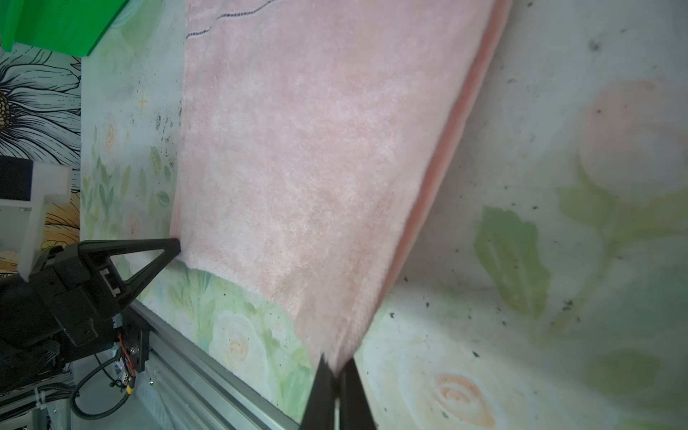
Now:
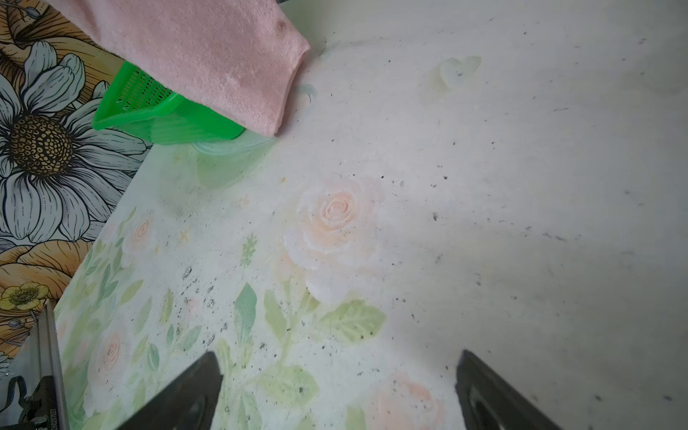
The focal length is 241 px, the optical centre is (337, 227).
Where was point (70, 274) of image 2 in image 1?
[77, 225]
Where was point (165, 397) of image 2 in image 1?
on the gripper
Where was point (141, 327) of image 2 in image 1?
[145, 192]
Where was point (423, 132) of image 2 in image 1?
out of view
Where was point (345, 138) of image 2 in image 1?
out of view
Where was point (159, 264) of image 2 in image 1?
[135, 141]
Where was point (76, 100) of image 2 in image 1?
out of view
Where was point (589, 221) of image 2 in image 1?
out of view
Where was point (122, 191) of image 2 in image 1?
[79, 130]
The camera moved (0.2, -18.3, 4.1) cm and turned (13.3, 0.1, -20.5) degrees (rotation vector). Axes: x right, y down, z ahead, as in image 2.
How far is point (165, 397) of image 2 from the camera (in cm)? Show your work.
Match in image 1: it moves with the camera, so can't triangulate
Depth by eye ≈ 7.0 cm
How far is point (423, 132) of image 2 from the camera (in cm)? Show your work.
Match in image 1: out of view, so can't triangulate
Depth by eye ≈ 20.8 cm
